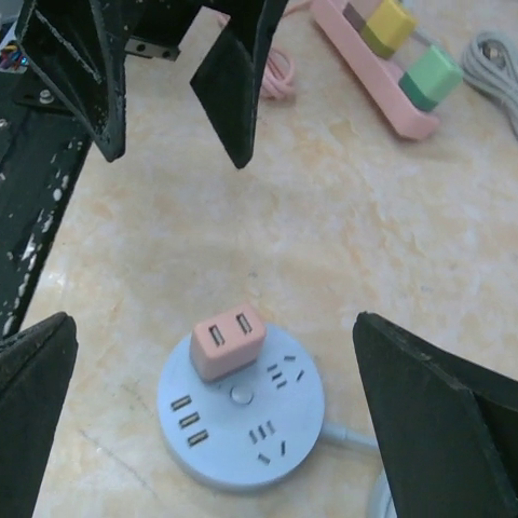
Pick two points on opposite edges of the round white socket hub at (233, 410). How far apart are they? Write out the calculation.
Physical size ≈ 10.5 cm
Opposite edges: (160, 421), (323, 397)
Size in pixels = √((323 − 160)² + (421 − 397)²) = 165 px
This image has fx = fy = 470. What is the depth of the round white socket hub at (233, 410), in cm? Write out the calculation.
Distance from the camera = focal length × physical size / size in pixels = 470 × 10.5 / 165 = 29.9 cm
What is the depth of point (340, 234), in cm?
40.9
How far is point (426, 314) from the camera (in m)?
0.373
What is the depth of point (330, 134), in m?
0.476
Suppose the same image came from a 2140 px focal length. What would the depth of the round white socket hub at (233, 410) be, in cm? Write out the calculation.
Distance from the camera = focal length × physical size / size in pixels = 2140 × 10.5 / 165 = 136.2 cm
